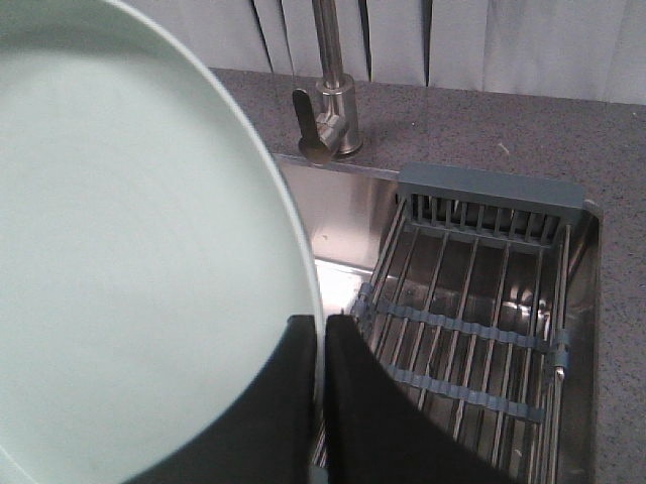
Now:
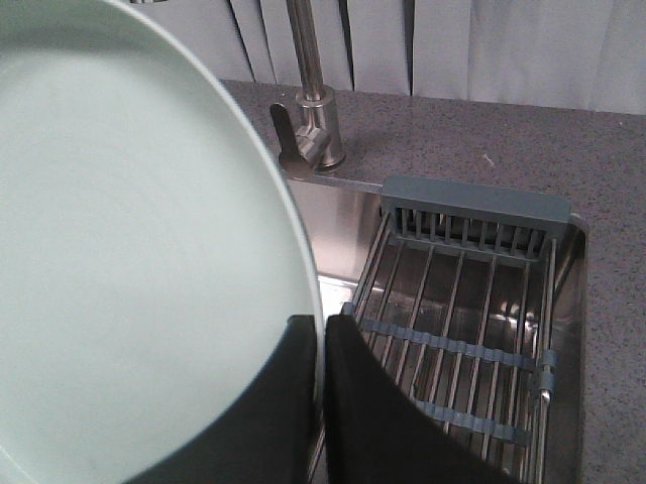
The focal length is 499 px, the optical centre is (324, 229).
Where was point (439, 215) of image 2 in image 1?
[455, 201]
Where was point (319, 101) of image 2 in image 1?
[339, 88]
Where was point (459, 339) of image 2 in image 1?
[474, 321]
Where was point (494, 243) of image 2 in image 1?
[508, 230]
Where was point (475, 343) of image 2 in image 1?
[490, 325]
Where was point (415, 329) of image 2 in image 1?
[430, 311]
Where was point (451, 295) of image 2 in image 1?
[466, 280]
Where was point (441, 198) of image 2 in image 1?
[457, 184]
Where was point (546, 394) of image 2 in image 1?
[561, 371]
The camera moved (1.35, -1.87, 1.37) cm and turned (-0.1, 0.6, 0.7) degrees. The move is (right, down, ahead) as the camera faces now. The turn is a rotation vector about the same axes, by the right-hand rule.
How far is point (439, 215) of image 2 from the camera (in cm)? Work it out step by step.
In image 1: (455, 201)
Lens distortion: small
Corrected for the turn = (455, 201) rotated by (0.1, -0.6, -0.7) degrees = (449, 199)
Disparity in y = 199 - 215 = -16 px
Pixels from centre = 199 - 229 = -30 px
Depth = (focal length * move down - pixels from centre * move ahead) / disparity = (499 * (-1.87) - (-30) * 1.37) / (-16) = (-933.13 - (-41.1)) / (-16) = -892.03 / (-16) = 55.8 cm
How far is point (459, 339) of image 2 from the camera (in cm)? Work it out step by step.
In image 1: (474, 321)
Lens distortion: small
Corrected for the turn = (474, 321) rotated by (0.1, -0.6, -0.7) degrees = (469, 318)
Disparity in y = 318 - 339 = -21 px
Pixels from centre = 318 - 229 = 89 px
Depth = (focal length * move down - pixels from centre * move ahead) / disparity = (499 * (-1.87) - 89 * 1.37) / (-21) = (-933.13 - 121.93) / (-21) = -1055.06 / (-21) = 50.2 cm
